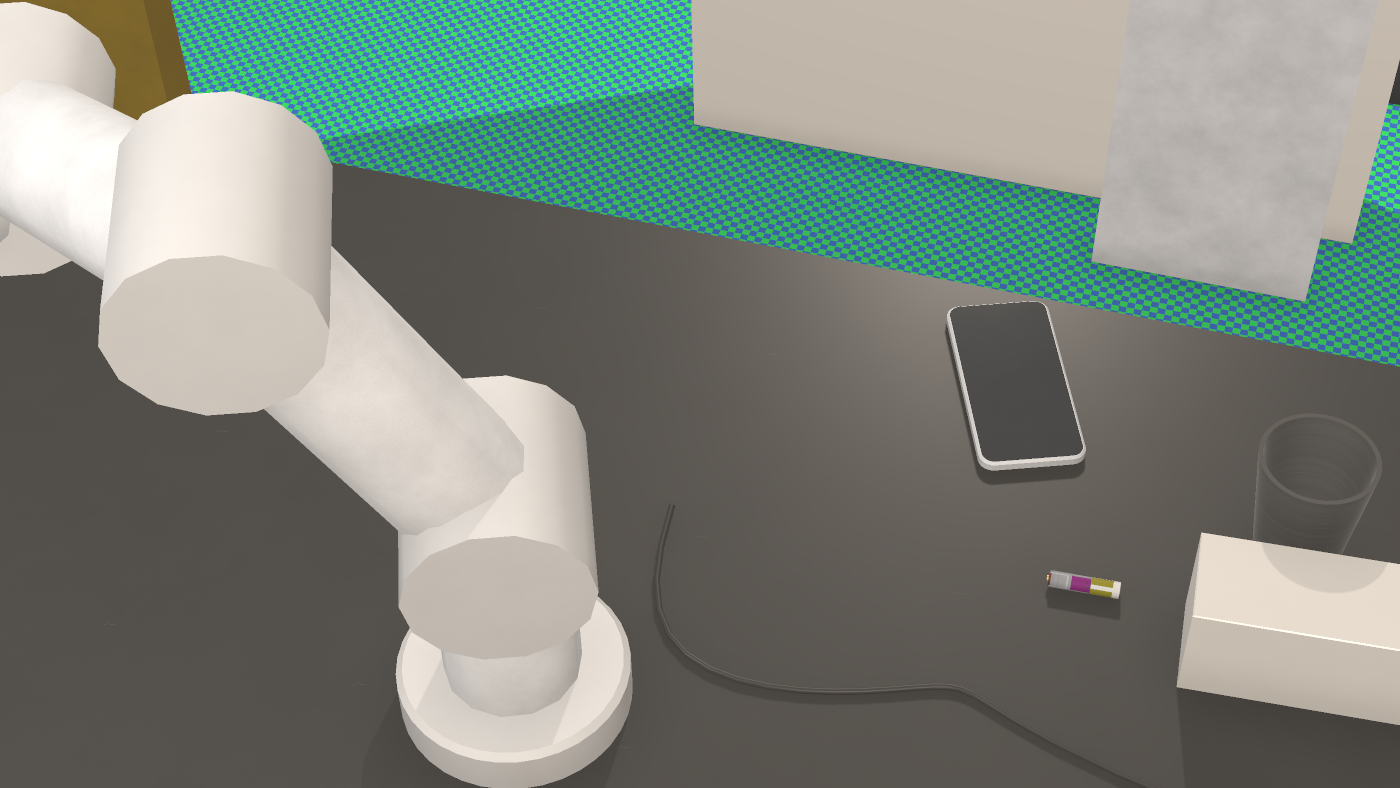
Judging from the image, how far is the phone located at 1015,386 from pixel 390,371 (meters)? 0.54 m
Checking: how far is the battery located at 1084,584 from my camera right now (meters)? 1.44 m
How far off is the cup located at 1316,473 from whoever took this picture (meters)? 1.44 m
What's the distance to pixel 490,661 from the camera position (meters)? 1.31 m
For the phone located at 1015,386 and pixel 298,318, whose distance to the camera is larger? the phone located at 1015,386
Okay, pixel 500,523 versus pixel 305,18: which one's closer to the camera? pixel 500,523
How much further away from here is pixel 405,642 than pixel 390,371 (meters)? 0.23 m
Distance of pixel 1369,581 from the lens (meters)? 1.36 m
